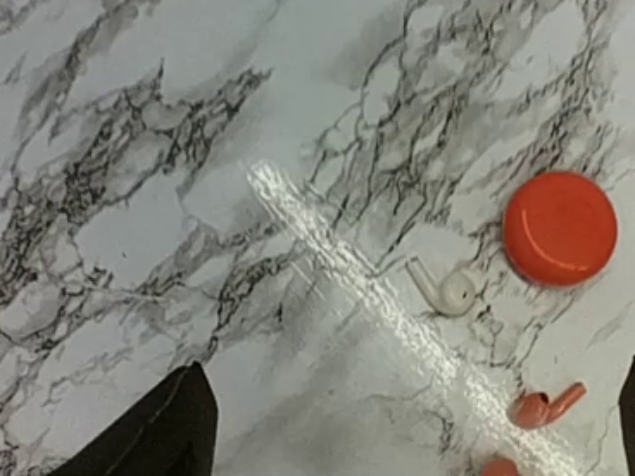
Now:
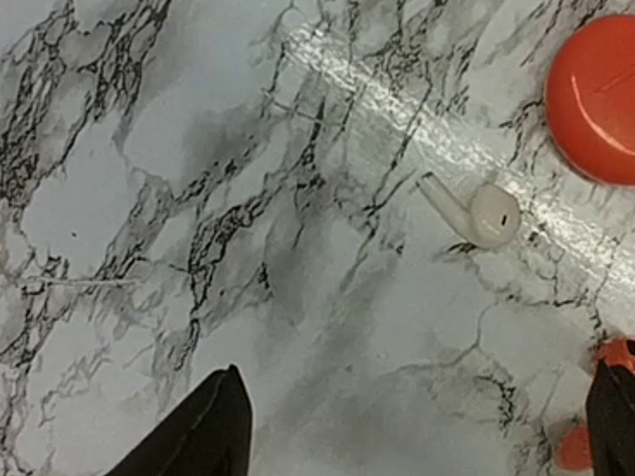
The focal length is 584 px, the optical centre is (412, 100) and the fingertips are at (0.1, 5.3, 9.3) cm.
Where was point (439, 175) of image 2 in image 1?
[422, 260]
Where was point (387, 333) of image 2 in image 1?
[365, 369]
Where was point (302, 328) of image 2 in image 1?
[301, 356]
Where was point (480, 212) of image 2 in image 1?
[448, 289]
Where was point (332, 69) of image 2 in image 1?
[357, 176]
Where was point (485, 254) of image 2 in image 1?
[446, 321]
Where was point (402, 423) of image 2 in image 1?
[364, 440]
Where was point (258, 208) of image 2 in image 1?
[285, 262]
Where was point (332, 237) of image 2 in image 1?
[336, 292]
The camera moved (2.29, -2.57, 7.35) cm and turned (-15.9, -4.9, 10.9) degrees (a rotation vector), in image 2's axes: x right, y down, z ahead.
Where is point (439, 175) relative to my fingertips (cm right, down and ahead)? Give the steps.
In image 1: (422, 260)
Lens distortion: too large to triangulate
Depth ≈ 17.3 cm
Right of the camera = (x − centre x) × depth ÷ focal length = (439 − 412) × 17.3 ÷ 584 = 0.8 cm
Down from the camera = (y − centre y) × depth ÷ focal length = (175 − 100) × 17.3 ÷ 584 = 2.2 cm
Offset = (right, down, depth) − fingertips = (0.8, 2.2, 17.3) − (0.1, 5.3, 9.3) = (0.7, -3.1, 8.0) cm
Would closing now pinch that exact spot? no
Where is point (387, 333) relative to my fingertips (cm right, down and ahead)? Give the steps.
In image 1: (365, 369)
Lens distortion: too large to triangulate
Depth ≈ 16.7 cm
Right of the camera ≈ -0.8 cm
Down from the camera ≈ 7.1 cm
Offset = (right, down, depth) − fingertips = (-0.8, 7.1, 16.7) − (0.1, 5.3, 9.3) = (-0.9, 1.8, 7.4) cm
Would closing now pinch that exact spot? no
